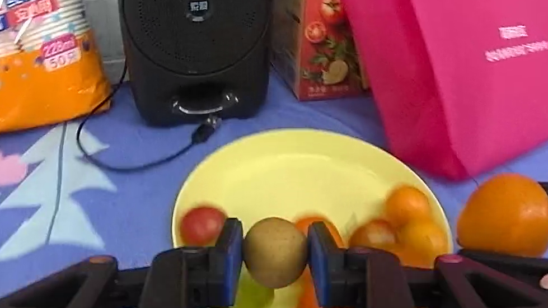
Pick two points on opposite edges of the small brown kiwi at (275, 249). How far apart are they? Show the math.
True size ≈ 2.6 cm
Edge pixels: (275, 217), (275, 289)
Size in pixels = 289 - 217 = 72 px
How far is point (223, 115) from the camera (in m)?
0.37
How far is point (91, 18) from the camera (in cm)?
40.8
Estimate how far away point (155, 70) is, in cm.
33.2
